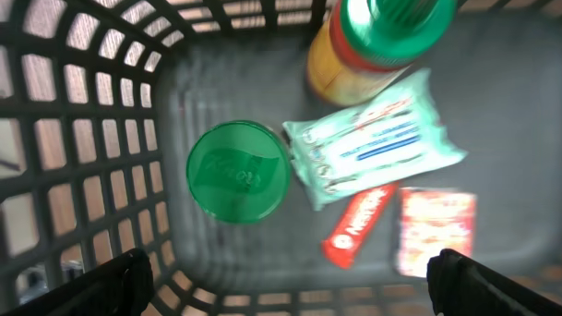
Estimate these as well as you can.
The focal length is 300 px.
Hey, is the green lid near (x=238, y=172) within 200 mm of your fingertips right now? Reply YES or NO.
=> YES
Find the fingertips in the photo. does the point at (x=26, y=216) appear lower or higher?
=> higher
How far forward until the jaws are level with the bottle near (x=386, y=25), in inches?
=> about 1.8 in
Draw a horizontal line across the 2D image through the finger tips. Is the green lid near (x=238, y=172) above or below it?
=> above
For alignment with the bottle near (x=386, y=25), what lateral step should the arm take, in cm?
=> right 3.3 cm
